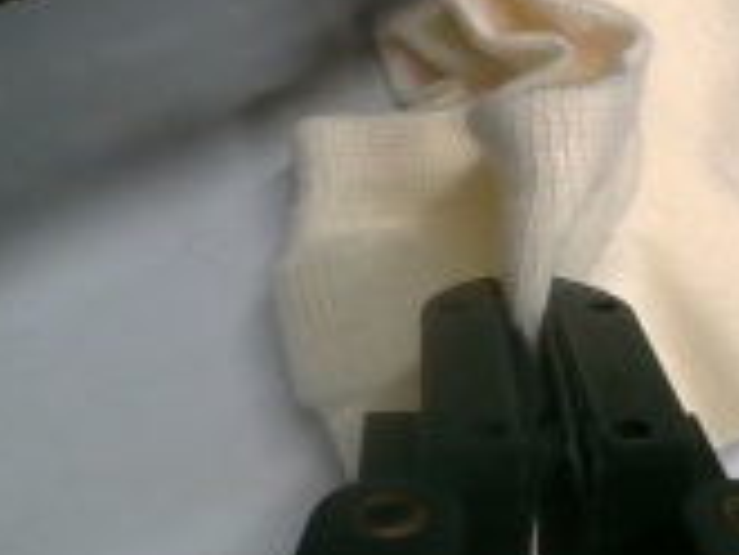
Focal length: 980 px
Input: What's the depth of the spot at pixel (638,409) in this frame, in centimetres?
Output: 7.7 cm
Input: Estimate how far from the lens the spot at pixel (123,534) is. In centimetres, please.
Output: 11.4 cm
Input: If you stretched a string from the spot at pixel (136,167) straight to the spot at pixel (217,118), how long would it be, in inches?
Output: 0.5 in
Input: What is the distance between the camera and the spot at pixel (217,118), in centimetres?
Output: 13.5 cm
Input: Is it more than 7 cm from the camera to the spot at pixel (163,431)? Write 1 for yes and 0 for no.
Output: 1
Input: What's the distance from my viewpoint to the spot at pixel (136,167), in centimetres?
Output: 12.8 cm
